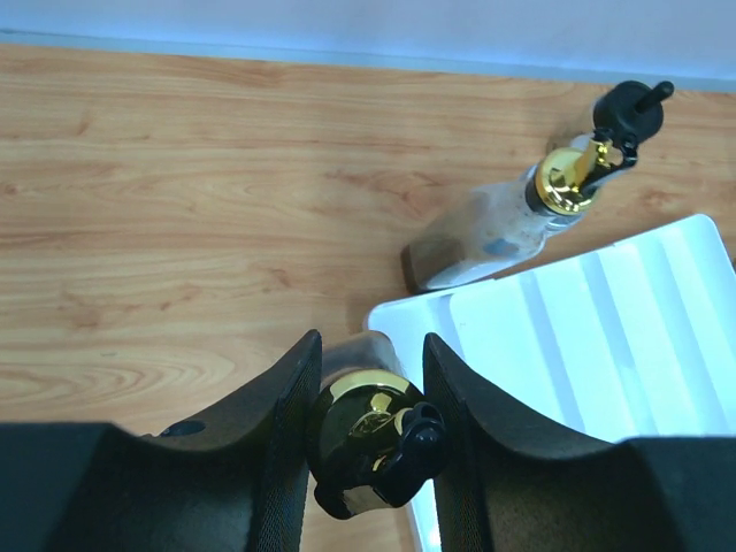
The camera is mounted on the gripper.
true distance the spot at pixel (x=181, y=92) to the spot at pixel (x=96, y=236): 0.171 metres
true distance the spot at pixel (x=344, y=163) to the spot at pixel (x=282, y=315): 0.175 metres
true distance the spot at pixel (x=695, y=389) to the spot at pixel (x=254, y=130): 0.573 metres
